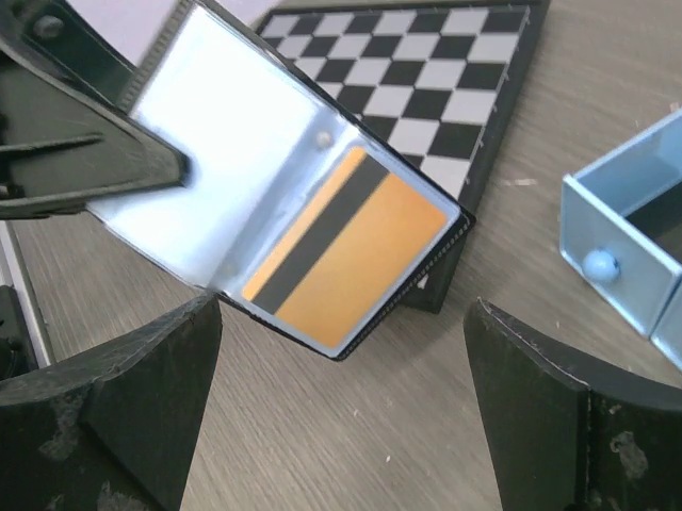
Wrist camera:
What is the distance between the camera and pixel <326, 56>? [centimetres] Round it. I'd say 46 cm.
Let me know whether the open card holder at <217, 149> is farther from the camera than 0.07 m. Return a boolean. true
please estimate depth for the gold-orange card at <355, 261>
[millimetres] Roughly 205 mm.
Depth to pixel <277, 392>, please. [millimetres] Depth: 316 mm.
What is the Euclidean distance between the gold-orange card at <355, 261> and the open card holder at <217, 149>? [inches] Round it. Just about 3 in.
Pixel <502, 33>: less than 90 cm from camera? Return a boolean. true
